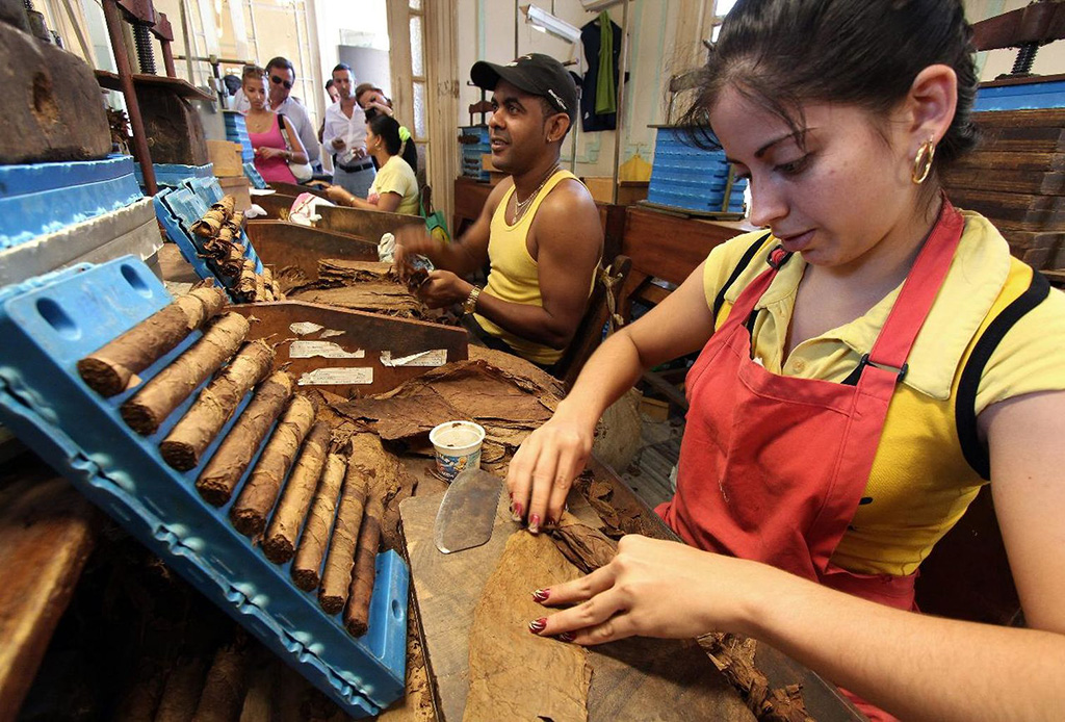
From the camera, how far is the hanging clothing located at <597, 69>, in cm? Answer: 342 cm
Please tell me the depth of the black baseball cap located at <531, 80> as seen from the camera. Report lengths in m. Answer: 1.42 m
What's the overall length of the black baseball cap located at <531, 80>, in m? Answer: 0.26 m
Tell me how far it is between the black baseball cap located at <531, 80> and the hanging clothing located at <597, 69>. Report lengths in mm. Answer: 2263 mm
